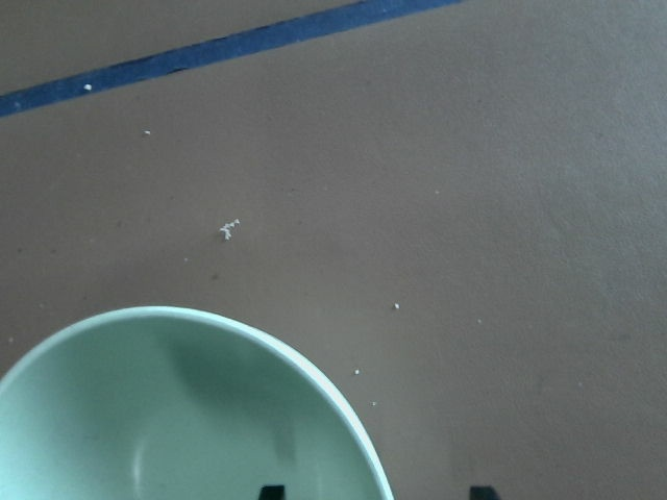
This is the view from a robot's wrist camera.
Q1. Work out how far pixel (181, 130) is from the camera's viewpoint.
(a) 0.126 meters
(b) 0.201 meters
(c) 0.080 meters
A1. b

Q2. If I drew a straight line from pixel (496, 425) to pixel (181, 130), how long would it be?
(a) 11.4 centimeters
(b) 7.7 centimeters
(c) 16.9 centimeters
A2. c

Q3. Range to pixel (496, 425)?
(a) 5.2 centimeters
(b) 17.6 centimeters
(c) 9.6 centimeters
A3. b

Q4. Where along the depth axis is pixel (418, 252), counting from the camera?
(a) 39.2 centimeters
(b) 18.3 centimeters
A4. b

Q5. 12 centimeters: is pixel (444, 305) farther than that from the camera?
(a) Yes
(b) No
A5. a

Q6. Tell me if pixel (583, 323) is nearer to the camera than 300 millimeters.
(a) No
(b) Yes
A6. b

